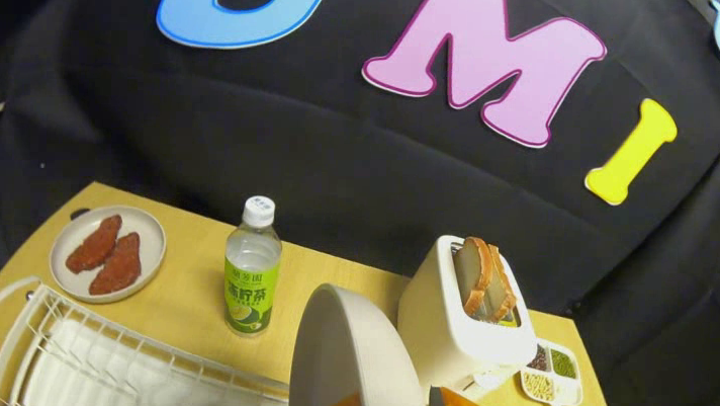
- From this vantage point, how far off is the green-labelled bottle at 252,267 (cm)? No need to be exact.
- 30 centimetres
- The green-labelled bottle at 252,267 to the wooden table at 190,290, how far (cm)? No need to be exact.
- 17 centimetres
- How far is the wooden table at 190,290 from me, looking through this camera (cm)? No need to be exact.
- 39 centimetres
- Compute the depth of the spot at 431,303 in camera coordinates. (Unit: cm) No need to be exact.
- 35 centimetres
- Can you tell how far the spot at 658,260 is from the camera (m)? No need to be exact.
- 0.61 metres
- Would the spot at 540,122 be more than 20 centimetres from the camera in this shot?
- Yes
